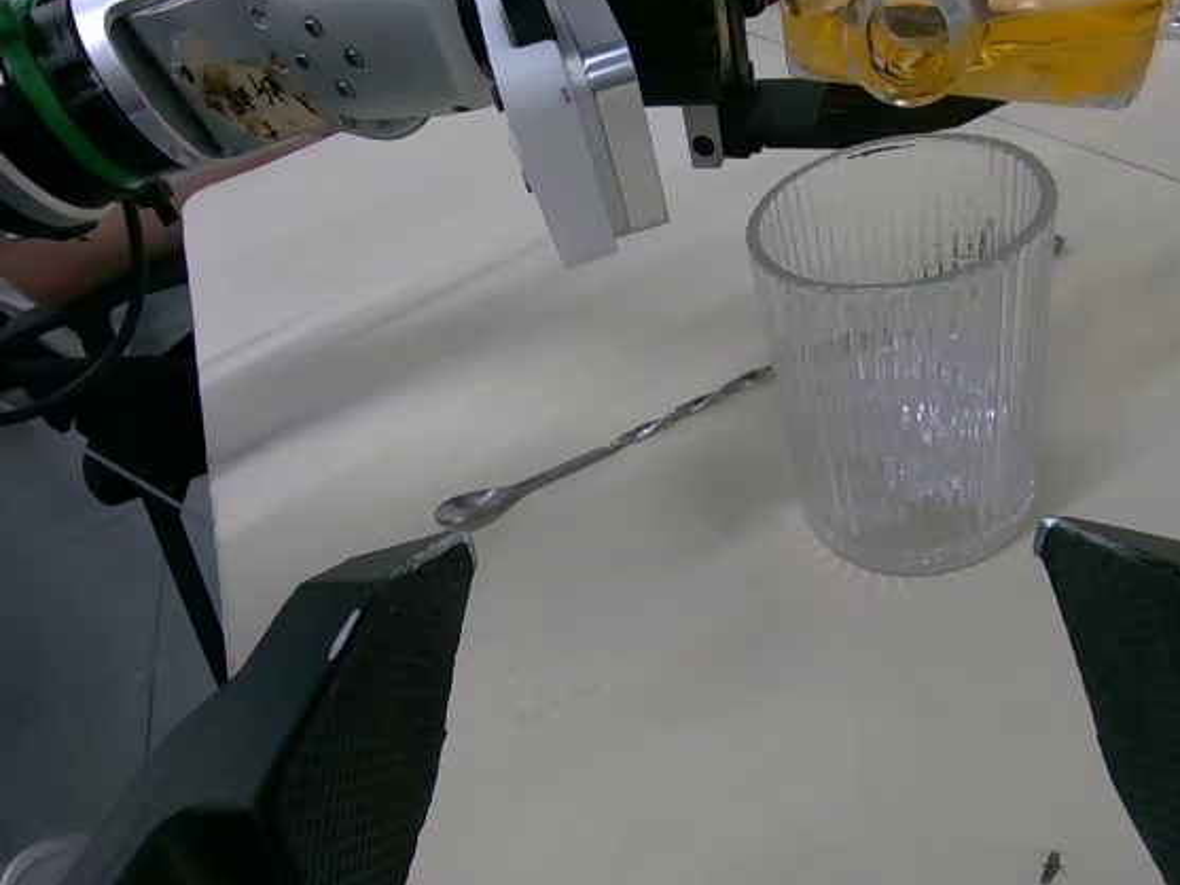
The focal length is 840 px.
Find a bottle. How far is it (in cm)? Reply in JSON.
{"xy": [1070, 47], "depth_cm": 18.1}
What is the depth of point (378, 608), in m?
0.07
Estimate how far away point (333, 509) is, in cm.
30.7
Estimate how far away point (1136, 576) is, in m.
0.08
